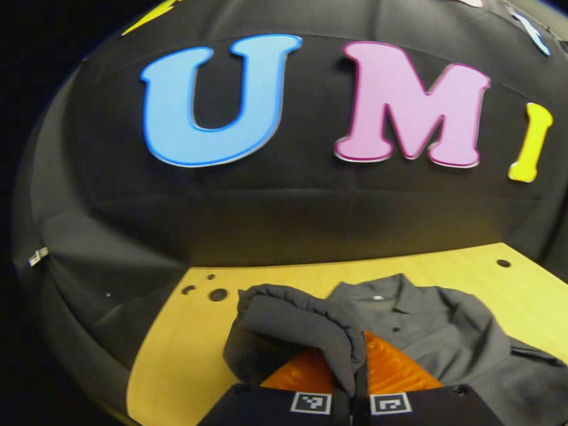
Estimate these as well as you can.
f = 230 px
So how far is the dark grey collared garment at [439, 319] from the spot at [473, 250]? 15.1 in
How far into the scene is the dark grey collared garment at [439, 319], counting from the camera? 13.3 in
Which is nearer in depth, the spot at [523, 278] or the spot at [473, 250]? The spot at [523, 278]
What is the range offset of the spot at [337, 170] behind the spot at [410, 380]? 15.5 in
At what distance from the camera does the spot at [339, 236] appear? 21.6 in
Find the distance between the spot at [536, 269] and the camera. 14.3 in
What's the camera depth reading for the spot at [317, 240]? 22.1 in
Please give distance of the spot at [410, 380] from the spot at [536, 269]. 31.2 in
